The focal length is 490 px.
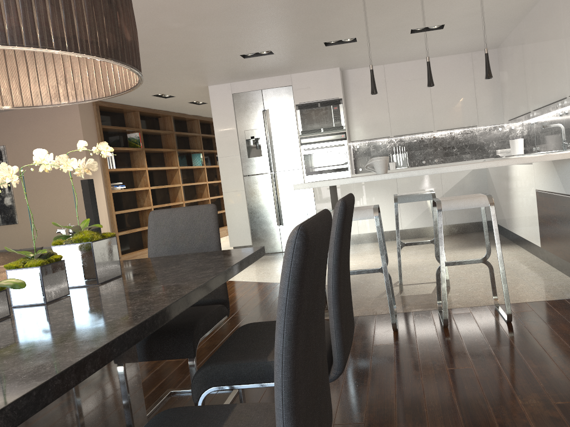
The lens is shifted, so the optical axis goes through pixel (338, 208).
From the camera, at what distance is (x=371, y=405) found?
2185mm

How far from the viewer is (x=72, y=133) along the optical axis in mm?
6860

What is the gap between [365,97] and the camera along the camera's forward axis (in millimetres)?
7036

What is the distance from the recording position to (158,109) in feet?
27.9

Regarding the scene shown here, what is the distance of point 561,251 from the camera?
12.8 feet

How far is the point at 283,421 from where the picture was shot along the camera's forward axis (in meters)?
0.82

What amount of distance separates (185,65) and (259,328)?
466cm

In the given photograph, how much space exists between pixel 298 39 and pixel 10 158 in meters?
4.94

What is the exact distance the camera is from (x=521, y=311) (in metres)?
3.23

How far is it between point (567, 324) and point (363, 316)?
1332 mm

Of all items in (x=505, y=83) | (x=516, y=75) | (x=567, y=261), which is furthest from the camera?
(x=505, y=83)

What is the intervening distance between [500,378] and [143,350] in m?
1.61

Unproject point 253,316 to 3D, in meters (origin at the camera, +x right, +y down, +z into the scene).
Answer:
(-0.67, 0.85, 3.86)

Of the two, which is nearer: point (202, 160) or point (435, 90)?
point (435, 90)

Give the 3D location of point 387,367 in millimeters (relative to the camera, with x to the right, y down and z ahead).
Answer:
(253, 837, 2572)

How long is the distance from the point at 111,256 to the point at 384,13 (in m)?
3.75

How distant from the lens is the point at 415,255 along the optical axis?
5633mm

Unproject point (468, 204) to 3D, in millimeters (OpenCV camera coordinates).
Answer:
(797, -23, 2998)

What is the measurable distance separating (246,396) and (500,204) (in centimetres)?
448

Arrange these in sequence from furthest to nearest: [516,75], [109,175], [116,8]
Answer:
[109,175], [516,75], [116,8]

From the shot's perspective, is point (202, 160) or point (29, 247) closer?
point (29, 247)

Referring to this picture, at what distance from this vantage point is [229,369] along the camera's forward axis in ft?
5.10

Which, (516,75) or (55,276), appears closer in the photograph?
(55,276)
